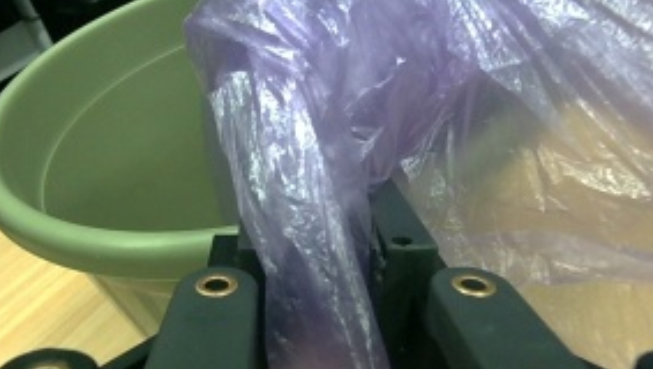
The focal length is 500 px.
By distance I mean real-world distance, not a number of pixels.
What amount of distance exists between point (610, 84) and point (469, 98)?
36 millimetres

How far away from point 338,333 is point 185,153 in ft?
0.726

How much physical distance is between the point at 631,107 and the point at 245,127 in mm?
101

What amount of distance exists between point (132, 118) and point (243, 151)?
0.191 metres

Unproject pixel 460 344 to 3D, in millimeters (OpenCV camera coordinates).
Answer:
(17, 21, 66)

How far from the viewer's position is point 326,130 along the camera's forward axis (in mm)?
94

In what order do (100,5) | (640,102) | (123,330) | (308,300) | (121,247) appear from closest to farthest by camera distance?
(308,300) → (121,247) → (640,102) → (123,330) → (100,5)

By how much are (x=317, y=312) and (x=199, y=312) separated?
0.074 ft

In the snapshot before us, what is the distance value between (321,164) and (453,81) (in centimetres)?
5.7

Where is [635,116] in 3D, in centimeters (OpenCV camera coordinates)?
(7.7, -1.7, 13.5)

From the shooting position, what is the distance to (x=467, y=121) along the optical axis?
13.5cm

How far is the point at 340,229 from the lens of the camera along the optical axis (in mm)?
86

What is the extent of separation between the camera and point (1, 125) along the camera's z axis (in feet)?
0.587

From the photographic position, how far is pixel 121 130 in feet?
0.833

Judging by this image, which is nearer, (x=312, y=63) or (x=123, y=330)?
(x=312, y=63)

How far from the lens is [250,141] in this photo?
0.093m

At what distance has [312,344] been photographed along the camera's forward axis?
0.083 metres

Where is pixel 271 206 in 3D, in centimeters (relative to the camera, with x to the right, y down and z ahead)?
(-1.0, 0.4, 8.7)

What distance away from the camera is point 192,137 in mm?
285

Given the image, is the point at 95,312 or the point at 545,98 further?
the point at 95,312

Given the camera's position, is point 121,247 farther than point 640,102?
No

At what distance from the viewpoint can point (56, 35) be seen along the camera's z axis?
1879 millimetres

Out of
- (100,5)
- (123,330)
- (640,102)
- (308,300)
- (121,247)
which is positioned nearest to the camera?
(308,300)
